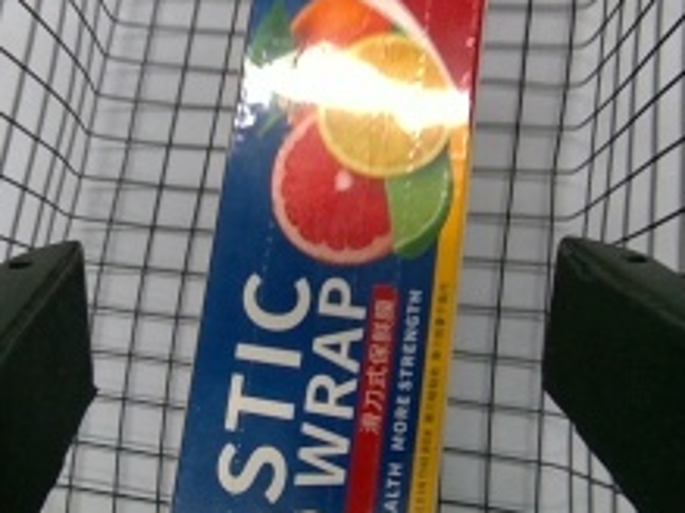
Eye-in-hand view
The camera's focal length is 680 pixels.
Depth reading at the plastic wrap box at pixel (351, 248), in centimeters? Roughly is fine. 14
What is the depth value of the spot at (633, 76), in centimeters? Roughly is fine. 20
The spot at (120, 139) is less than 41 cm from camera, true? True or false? True
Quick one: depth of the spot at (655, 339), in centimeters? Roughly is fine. 8
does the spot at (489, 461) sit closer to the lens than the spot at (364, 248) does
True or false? False
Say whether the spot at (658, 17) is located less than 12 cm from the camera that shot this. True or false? False
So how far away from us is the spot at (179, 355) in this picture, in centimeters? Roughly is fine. 20
